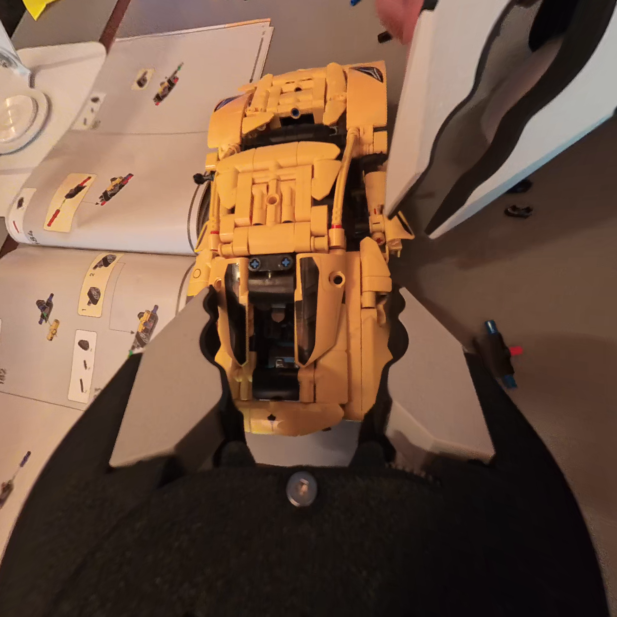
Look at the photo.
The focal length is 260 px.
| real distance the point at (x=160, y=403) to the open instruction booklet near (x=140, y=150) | 26.4 cm |
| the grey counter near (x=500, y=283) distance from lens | 16.6 cm |
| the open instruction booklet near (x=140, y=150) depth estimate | 23.6 cm |
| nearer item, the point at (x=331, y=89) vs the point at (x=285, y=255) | the point at (x=285, y=255) |
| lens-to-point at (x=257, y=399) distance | 13.0 cm |
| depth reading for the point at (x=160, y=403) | 7.0 cm |
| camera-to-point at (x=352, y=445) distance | 16.1 cm |
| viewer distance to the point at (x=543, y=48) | 9.7 cm |
